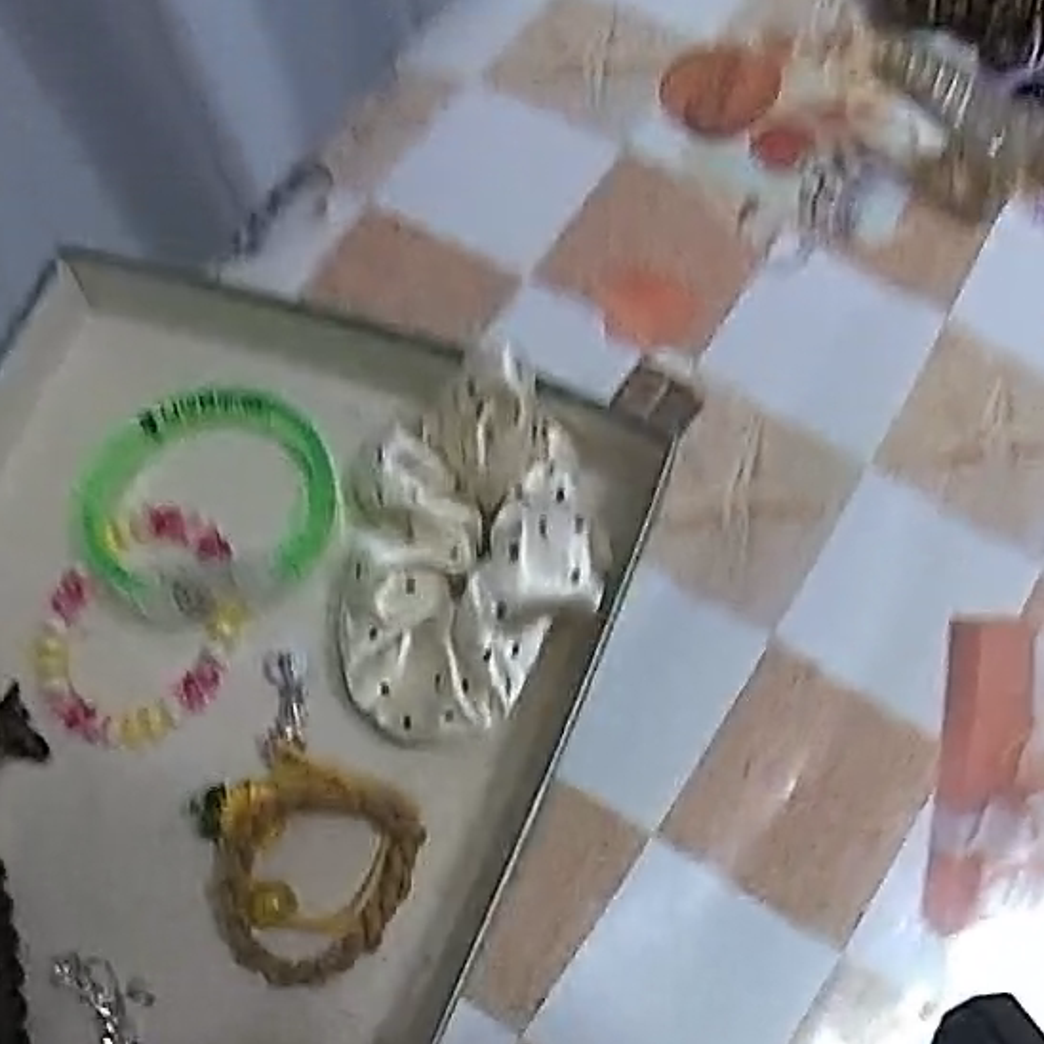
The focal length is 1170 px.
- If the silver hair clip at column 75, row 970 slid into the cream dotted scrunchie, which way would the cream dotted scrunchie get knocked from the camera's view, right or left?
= right
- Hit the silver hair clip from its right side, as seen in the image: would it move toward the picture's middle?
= no
